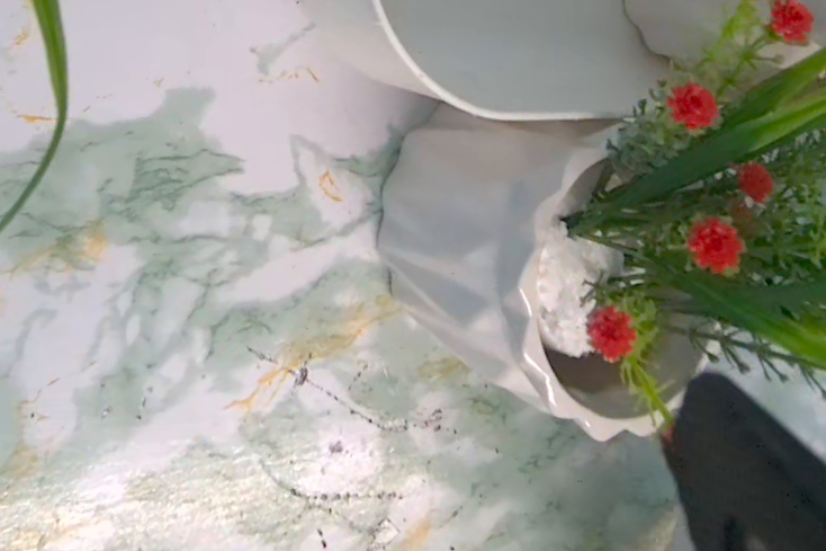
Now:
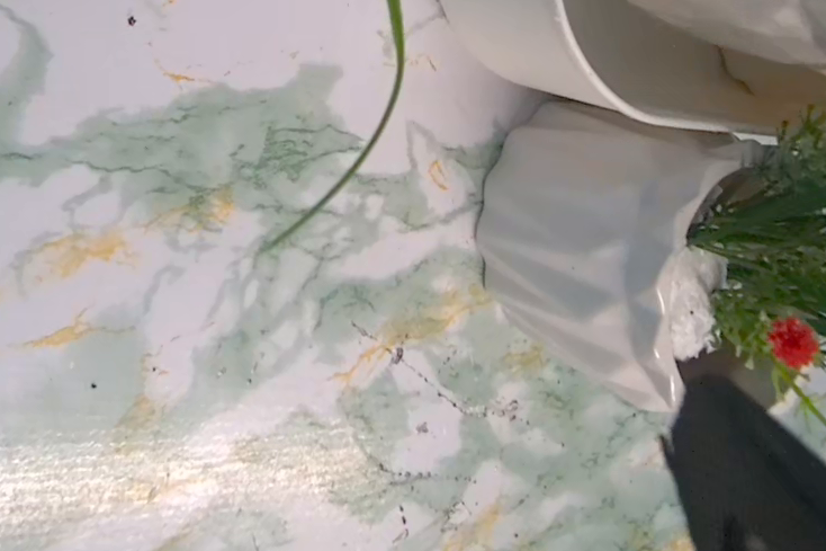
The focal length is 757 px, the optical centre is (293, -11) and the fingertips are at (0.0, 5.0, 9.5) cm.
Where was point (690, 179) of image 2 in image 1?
[554, 171]
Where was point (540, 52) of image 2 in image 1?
[385, 57]
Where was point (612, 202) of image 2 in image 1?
[484, 201]
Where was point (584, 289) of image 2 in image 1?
[465, 294]
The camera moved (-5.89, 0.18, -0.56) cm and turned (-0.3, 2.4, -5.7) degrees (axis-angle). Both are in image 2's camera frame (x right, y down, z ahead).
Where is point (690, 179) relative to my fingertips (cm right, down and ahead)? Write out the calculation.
In image 1: (554, 171)
Lens distortion: small
Corrected for the turn = (554, 171) rotated by (0.3, -2.4, 5.7) degrees = (500, 188)
Shift in x = 500 - 690 = -190 px
Pixels from centre = 500 - 293 = 207 px
Depth = (focal length × move right - pixels from centre × move ahead) / shift = (757 × (-5.89) - 207 × (-0.56)) / (-190) = (-4458.73 - (-115.92)) / (-190) = -4342.81 / (-190) = 22.9 cm
Right of the camera ≈ 12.0 cm
Down from the camera ≈ 5.4 cm
From the fingertips = (right, down, depth) - fingertips = (12.0, 5.4, 22.9) - (0.0, 5.0, 9.5) = (12.0, 0.4, 13.4) cm
Between the fingers? no
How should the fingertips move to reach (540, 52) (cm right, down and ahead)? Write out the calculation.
In image 1: (385, 57)
Lens distortion: small
Corrected for the turn = (385, 57) rotated by (0.3, -2.4, 5.7) degrees = (346, 60)
Shift in x = 346 - 540 = -194 px
Pixels from centre = 346 - 293 = 53 px
Depth = (focal length × move right - pixels from centre × move ahead) / shift = (757 × (-5.89) - 53 × (-0.56)) / (-194) = (-4458.73 - (-29.68)) / (-194) = -4429.05 / (-194) = 22.8 cm
Right of the camera = (x - centre x) × depth / focal length = (540 - 293) × 22.8 / 757 = 7.4 cm
Down from the camera = (y - centre y) × depth / focal length = (52 - (-11)) × 22.8 / 757 = 1.9 cm
From the fingertips = (right, down, depth) - fingertips = (7.4, 1.9, 22.8) - (0.0, 5.0, 9.5) = (7.4, -3.1, 13.3) cm
Between the fingers? no
